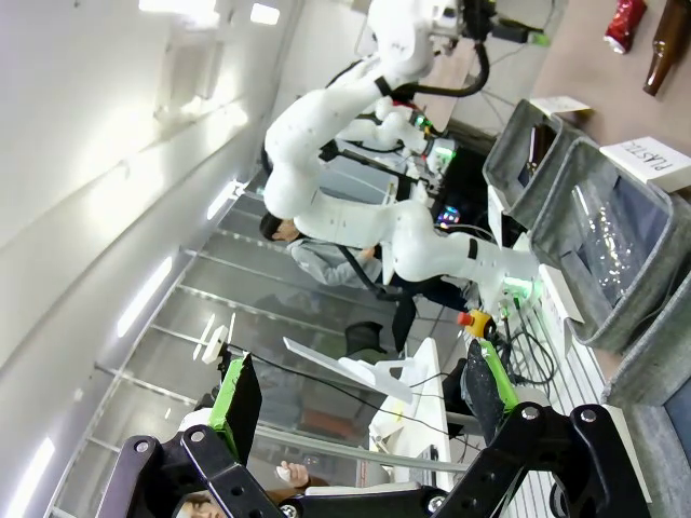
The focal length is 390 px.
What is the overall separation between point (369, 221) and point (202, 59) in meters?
2.84

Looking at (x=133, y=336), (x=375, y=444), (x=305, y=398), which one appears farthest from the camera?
(x=305, y=398)

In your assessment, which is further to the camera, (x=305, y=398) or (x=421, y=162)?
(x=305, y=398)

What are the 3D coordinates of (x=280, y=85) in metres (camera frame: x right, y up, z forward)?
(-0.984, 2.717, 5.446)

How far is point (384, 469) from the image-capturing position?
121.6 cm

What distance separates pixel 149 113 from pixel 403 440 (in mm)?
2576

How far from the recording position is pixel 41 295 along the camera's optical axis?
173.1 cm

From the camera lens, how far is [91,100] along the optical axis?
1.70 metres

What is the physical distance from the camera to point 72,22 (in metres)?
1.27

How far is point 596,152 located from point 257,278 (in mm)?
3914

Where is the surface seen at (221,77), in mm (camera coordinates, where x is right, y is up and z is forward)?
(-1209, 1851, 3417)

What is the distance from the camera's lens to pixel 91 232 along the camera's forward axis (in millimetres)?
2134

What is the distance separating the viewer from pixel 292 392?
11.204ft

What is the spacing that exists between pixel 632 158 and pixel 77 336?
291.1 centimetres

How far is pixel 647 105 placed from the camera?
48.1cm

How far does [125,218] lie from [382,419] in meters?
2.27

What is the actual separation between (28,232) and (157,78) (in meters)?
1.41

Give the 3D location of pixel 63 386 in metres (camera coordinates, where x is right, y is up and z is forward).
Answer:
(-1.910, -0.814, 2.089)

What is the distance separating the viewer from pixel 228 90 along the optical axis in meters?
3.74

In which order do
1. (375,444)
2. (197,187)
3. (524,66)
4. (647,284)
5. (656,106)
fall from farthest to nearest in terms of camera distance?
(197,187) > (524,66) > (375,444) > (656,106) > (647,284)

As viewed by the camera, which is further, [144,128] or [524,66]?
[144,128]

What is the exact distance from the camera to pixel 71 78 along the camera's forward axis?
4.809 feet

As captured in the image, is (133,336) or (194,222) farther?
(194,222)
